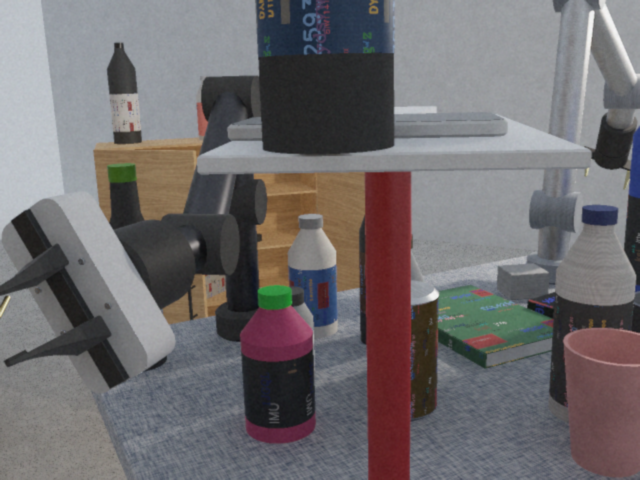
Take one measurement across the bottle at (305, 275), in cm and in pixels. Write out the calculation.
Actual size: about 5.7 cm
Endpoints: (289, 276), (335, 275)
Apparent size = sqrt((335 - 289)^2 + (276 - 275)^2) = 46 px
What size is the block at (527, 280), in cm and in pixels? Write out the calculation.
Actual size: about 7.3 cm
Endpoints: (497, 283), (548, 279)
Apparent size = sqrt((548 - 497)^2 + (283 - 279)^2) = 51 px
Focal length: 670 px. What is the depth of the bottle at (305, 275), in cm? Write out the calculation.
Distance from the camera = focal length * actual size / apparent size = 670 * 5.7 / 46 = 83.0 cm
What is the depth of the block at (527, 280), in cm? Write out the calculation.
Distance from the camera = focal length * actual size / apparent size = 670 * 7.3 / 51 = 95.9 cm
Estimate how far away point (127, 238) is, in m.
0.482
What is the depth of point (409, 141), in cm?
31.7
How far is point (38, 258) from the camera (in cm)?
42.7
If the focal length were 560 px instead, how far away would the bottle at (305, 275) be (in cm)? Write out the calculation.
Distance from the camera = focal length * actual size / apparent size = 560 * 5.7 / 46 = 69.4 cm
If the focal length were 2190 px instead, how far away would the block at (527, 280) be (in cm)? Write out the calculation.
Distance from the camera = focal length * actual size / apparent size = 2190 * 7.3 / 51 = 313.5 cm
